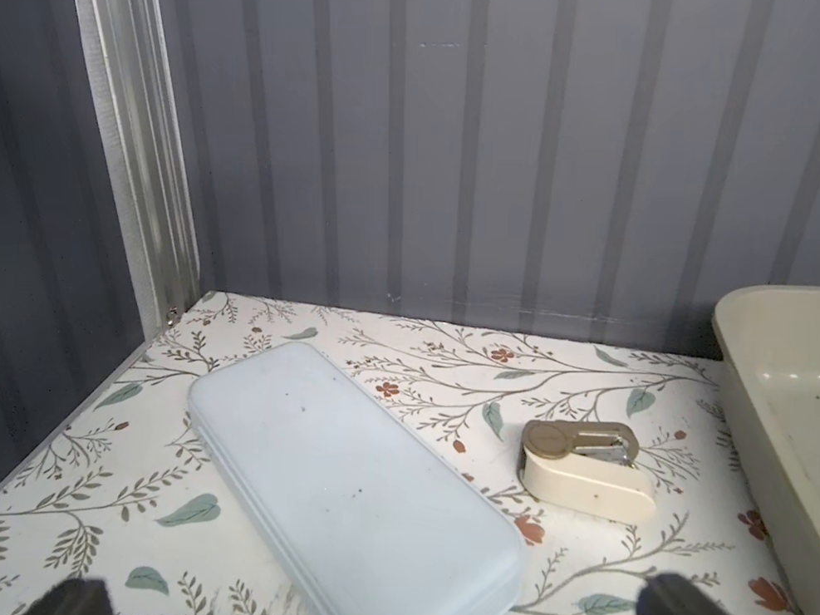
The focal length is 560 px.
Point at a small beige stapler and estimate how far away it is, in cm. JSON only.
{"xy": [585, 471], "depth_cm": 28.6}
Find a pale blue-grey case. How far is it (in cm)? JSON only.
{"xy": [346, 506], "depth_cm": 26.0}
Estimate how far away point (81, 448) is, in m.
0.336
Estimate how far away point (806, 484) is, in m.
0.228
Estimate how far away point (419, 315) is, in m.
0.499
